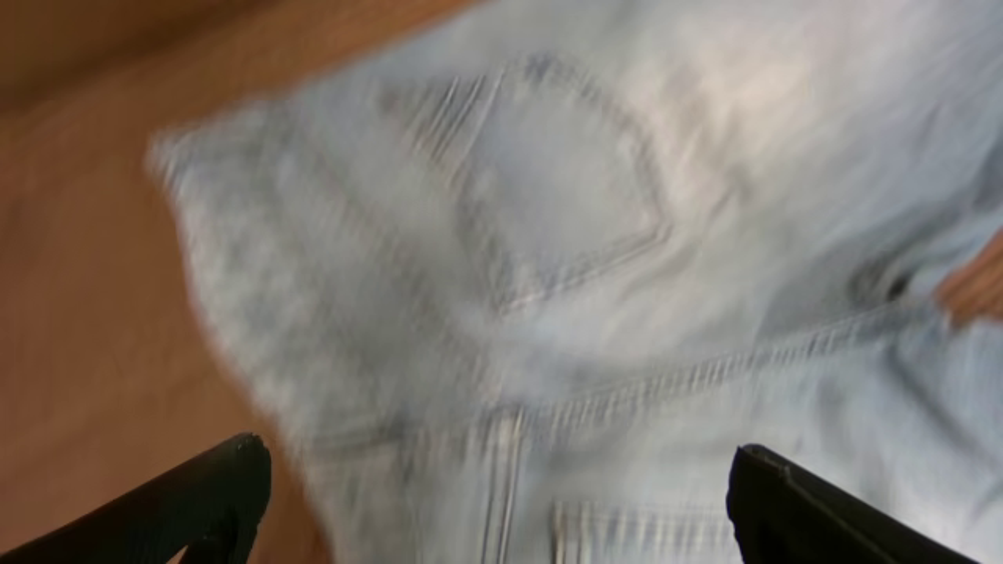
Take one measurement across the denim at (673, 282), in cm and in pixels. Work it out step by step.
Real span: about 38.8 cm
Edge pixels: (190, 282), (937, 282)
Span in pixels = 937 - 190 = 747 px
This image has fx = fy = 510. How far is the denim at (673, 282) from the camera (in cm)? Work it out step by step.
Depth = focal length * real span / span in pixels = 510 * 38.8 / 747 = 26.5 cm
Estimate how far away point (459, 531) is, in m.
0.236
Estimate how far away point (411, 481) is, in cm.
23.9
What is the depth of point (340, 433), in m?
0.241
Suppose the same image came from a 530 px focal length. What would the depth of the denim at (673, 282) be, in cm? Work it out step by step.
Depth = focal length * real span / span in pixels = 530 * 38.8 / 747 = 27.5 cm
